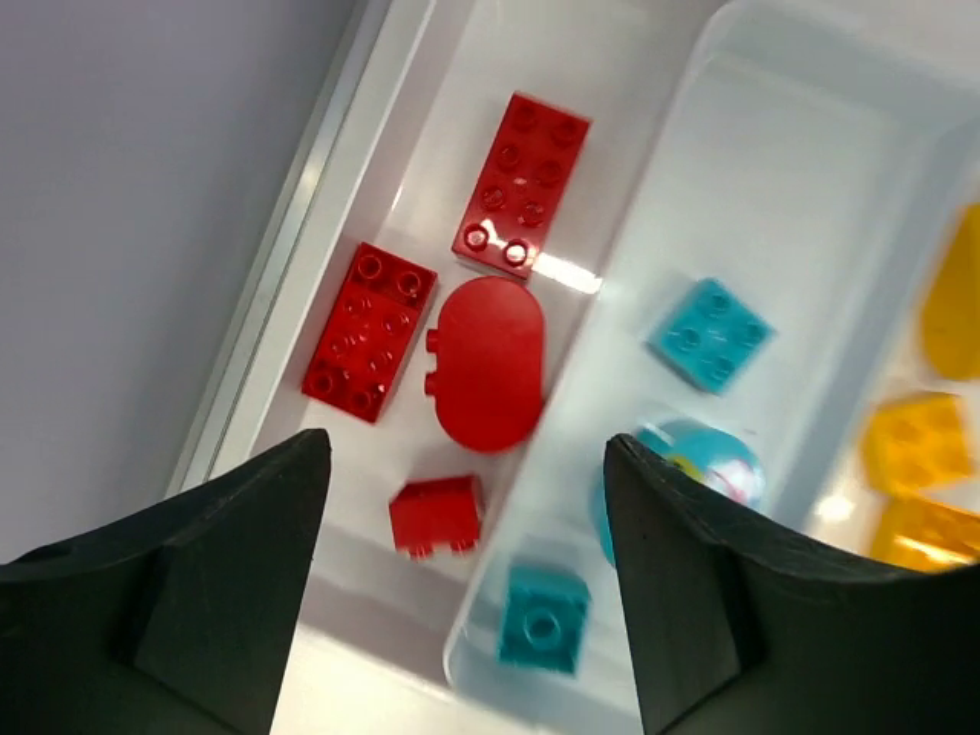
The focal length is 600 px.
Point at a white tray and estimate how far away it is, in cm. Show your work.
Position in the image: (804, 182)
Opposite edges: (581, 330), (845, 441)
Apparent span = sqrt((845 - 581)^2 + (441 - 330)^2) = 286 px
Physical span ≈ 10.4 cm
Depth = focal length * physical span / apparent span = 600 * 10.4 / 286 = 21.8 cm
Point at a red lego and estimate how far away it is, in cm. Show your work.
Position in the image: (525, 175)
Opposite edges: (490, 265), (551, 108)
Apparent span = sqrt((551 - 490)^2 + (265 - 108)^2) = 168 px
Physical span ≈ 6.0 cm
Depth = focal length * physical span / apparent span = 600 * 6.0 / 168 = 21.4 cm
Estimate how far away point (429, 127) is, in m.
0.236
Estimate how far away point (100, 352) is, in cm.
21.3
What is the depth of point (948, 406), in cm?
21.2
